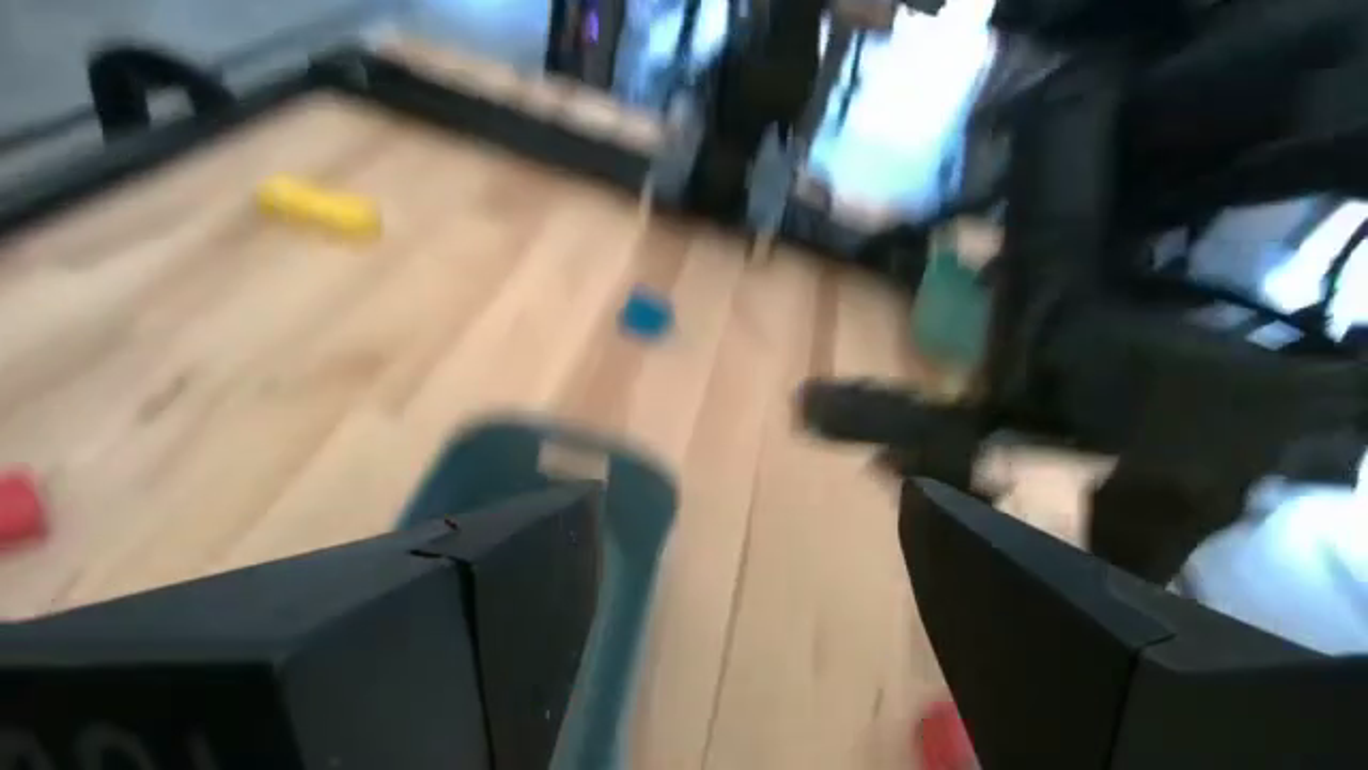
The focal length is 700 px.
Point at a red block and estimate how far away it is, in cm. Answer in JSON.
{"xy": [22, 503], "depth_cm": 27.6}
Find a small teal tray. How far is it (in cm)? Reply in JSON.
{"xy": [486, 469], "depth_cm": 31.7}
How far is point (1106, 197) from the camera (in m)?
0.219
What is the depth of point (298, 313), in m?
0.410
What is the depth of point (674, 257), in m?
0.564
